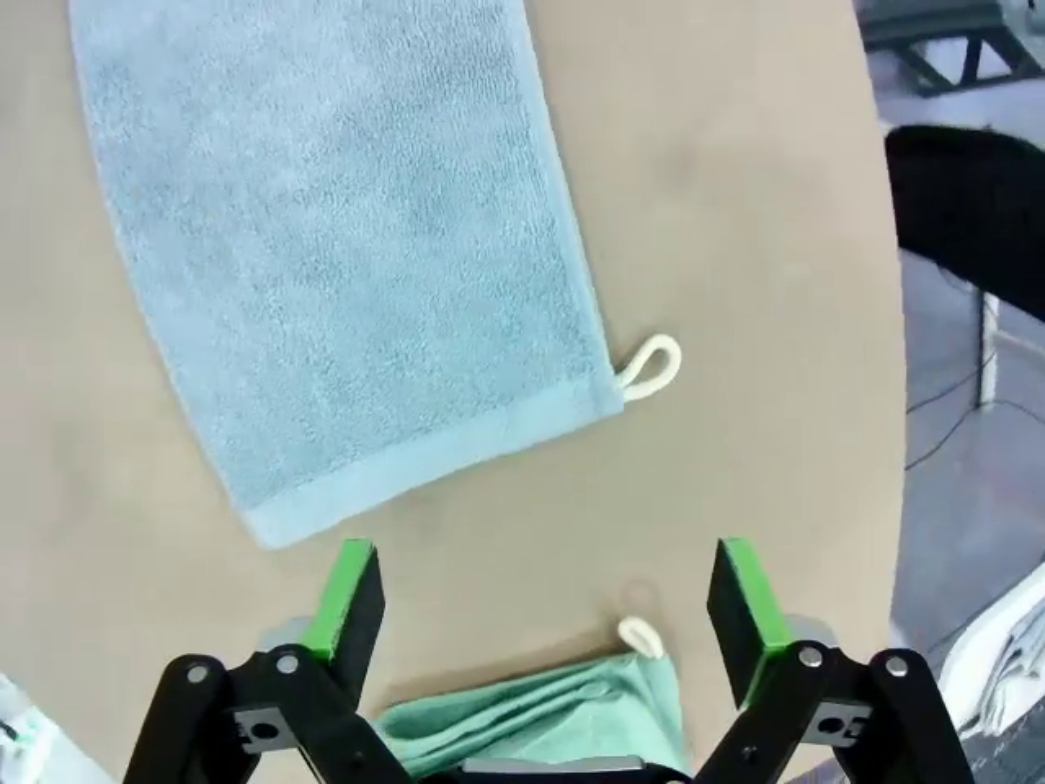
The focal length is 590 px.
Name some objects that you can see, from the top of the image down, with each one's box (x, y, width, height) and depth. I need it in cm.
- light blue towel: [70, 0, 552, 547], 20.9 cm
- green towel: [376, 653, 316, 124], 29.8 cm

